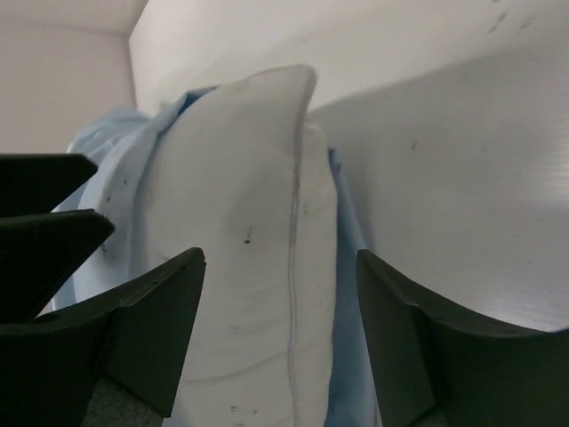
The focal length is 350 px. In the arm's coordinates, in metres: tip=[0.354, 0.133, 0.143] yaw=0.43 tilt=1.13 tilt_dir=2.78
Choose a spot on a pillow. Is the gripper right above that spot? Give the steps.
Pillow: at (237, 184)
Where the gripper would land: (450, 223)
Offset right in the image: about -0.034 m
Offset up in the image: about 0.028 m
Image right, in the arm's axes = (cos(yaw), sin(yaw)) = (cos(0.43), sin(0.43)) = (0.909, 0.417)
Image up, in the arm's axes = (-sin(yaw), cos(yaw)) = (-0.417, 0.909)
Move = offset right * image right + offset up * image up = -0.034 * (0.909, 0.417) + 0.028 * (-0.417, 0.909) = (-0.043, 0.011) m
New position = tip + move = (0.354, 0.133) + (-0.043, 0.011) = (0.311, 0.144) m
Distance to move = sqrt((-0.043)^2 + 0.011^2) = 0.044 m
Lined up (within 0.02 m)? 0.044 >= 0.02, so no
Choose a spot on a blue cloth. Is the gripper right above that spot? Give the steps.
Blue cloth: at (352, 405)
Where the gripper would land: (450, 223)
Offset right in the image: about -0.063 m
Offset up in the image: about -0.164 m
Image right, in the arm's axes = (cos(yaw), sin(yaw)) = (cos(0.43), sin(0.43)) = (0.909, 0.417)
Image up, in the arm's axes = (-sin(yaw), cos(yaw)) = (-0.417, 0.909)
Move = offset right * image right + offset up * image up = -0.063 * (0.909, 0.417) + (-0.164) * (-0.417, 0.909) = (0.011, -0.175) m
New position = tip + move = (0.354, 0.133) + (0.011, -0.175) = (0.365, -0.042) m
Distance to move = sqrt(0.011^2 + (-0.175)^2) = 0.175 m
Lined up (within 0.02 m)? 0.175 >= 0.02, so no
